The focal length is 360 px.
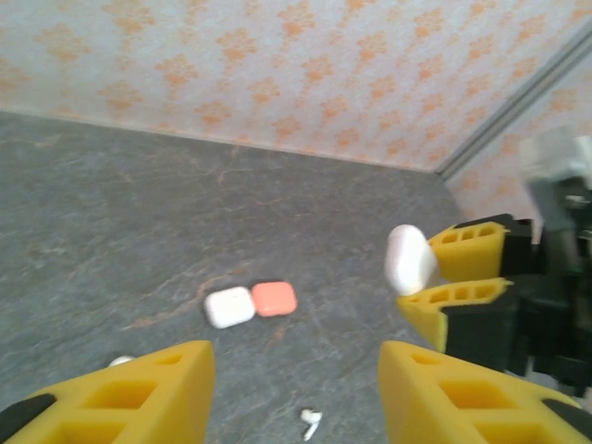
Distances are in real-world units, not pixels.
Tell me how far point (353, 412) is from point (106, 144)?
0.49 metres

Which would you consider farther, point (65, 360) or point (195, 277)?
point (195, 277)

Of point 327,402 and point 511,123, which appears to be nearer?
point 327,402

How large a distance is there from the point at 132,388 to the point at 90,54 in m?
0.54

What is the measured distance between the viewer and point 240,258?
1.668 ft

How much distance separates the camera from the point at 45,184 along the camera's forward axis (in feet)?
1.46

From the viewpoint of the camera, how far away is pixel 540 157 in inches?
6.79

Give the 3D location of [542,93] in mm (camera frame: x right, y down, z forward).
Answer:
(527, -271, 757)

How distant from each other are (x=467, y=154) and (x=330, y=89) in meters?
0.44

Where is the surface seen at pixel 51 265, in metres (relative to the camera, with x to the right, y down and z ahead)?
(-0.262, 0.047, 0.394)

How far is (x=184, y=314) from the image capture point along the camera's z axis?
0.43 metres

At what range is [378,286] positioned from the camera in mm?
595

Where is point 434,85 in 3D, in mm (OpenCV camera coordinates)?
(277, -267, 702)

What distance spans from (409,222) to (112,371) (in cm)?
72.0

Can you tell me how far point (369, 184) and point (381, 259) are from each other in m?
0.19

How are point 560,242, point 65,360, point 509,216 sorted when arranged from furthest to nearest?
1. point 65,360
2. point 509,216
3. point 560,242

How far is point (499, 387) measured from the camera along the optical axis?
65 millimetres

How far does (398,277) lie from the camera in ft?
0.71

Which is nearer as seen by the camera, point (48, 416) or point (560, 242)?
point (48, 416)

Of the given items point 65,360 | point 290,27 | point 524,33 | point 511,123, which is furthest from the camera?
point 511,123

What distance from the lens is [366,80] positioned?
0.65 metres

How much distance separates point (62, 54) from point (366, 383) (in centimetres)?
58.7

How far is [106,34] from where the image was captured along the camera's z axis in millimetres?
465
